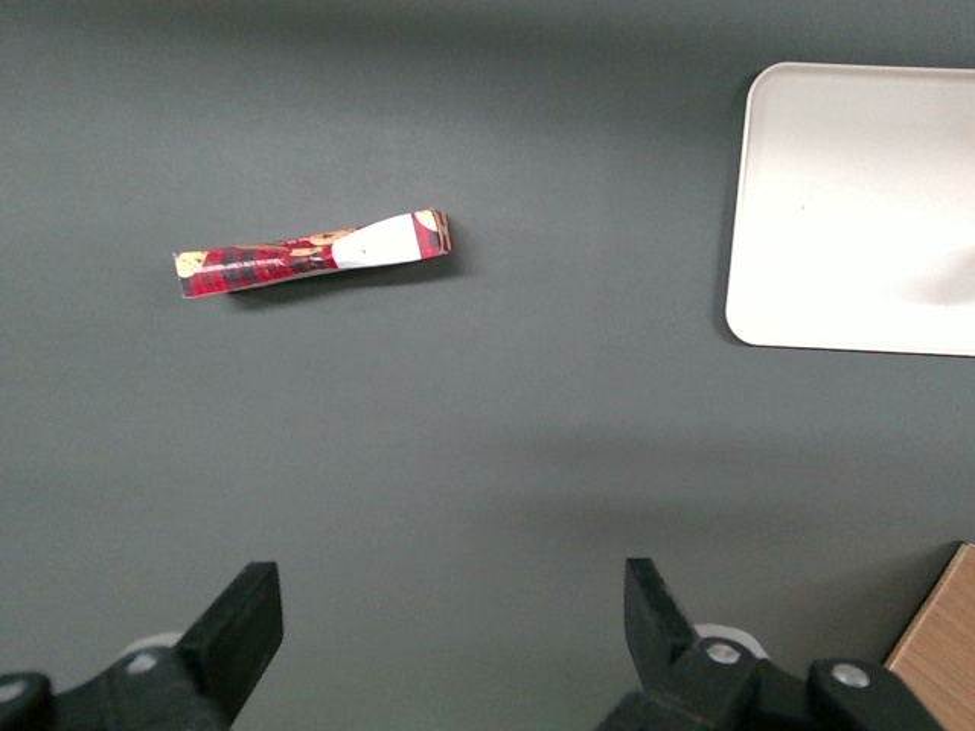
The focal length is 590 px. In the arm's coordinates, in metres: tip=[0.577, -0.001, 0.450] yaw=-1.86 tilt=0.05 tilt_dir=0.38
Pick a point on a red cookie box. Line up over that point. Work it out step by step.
Red cookie box: at (313, 253)
Going straight down, the gripper lands at: (490, 369)
Offset right in the image: about -0.158 m
Offset up in the image: about 0.115 m
Image right, in the arm's axes = (cos(yaw), sin(yaw)) = (cos(-1.86), sin(-1.86)) = (-0.285, -0.958)
Image up, in the arm's axes = (-sin(yaw), cos(yaw)) = (0.958, -0.285)
Move = offset right * image right + offset up * image up = -0.158 * (-0.285, -0.958) + 0.115 * (0.958, -0.285) = (0.155, 0.119) m
New position = tip + move = (0.577, -0.001) + (0.155, 0.119) = (0.732, 0.118) m
Distance to move = sqrt(0.155^2 + 0.119^2) = 0.195 m
Lined up already (within 0.02 m)? 0.195 >= 0.02, so no
